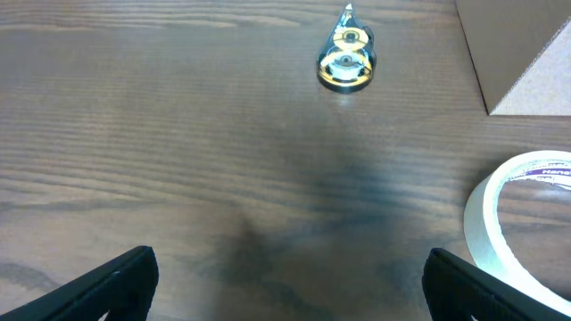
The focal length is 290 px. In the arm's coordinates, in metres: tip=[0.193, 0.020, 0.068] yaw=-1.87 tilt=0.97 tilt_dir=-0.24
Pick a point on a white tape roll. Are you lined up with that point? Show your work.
White tape roll: pixel (544, 165)
Where the gripper would land if lowered vertically: (298, 288)
Error right in the image ~ 0.145 m
Error up in the image ~ 0.063 m
Image right, in the arm's axes = (cos(yaw), sin(yaw)) = (cos(-1.87), sin(-1.87)) = (-0.295, -0.956)
Image up, in the arm's axes = (-sin(yaw), cos(yaw)) = (0.956, -0.295)
Move = error right * image right + error up * image up = 0.145 * (-0.295, -0.956) + 0.063 * (0.956, -0.295) = (0.017, -0.157) m
Target = tip + move = (0.193, 0.020) + (0.017, -0.157) = (0.210, -0.137) m
Length of the move = sqrt(0.017**2 + (-0.157)**2) = 0.158 m
Lined up (within 0.02 m)? 0.158 >= 0.02, so no
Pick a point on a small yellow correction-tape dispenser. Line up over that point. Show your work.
Small yellow correction-tape dispenser: pixel (345, 57)
Where the gripper would land if lowered vertically: (298, 288)
Error right in the image ~ 0.039 m
Error up in the image ~ 0.165 m
Image right, in the arm's axes = (cos(yaw), sin(yaw)) = (cos(-1.87), sin(-1.87)) = (-0.295, -0.956)
Image up, in the arm's axes = (-sin(yaw), cos(yaw)) = (0.956, -0.295)
Move = error right * image right + error up * image up = 0.039 * (-0.295, -0.956) + 0.165 * (0.956, -0.295) = (0.146, -0.086) m
Target = tip + move = (0.193, 0.020) + (0.146, -0.086) = (0.339, -0.066) m
Length of the move = sqrt(0.146**2 + (-0.086)**2) = 0.169 m
Lined up before the move (within 0.02 m)? 0.169 >= 0.02, so no
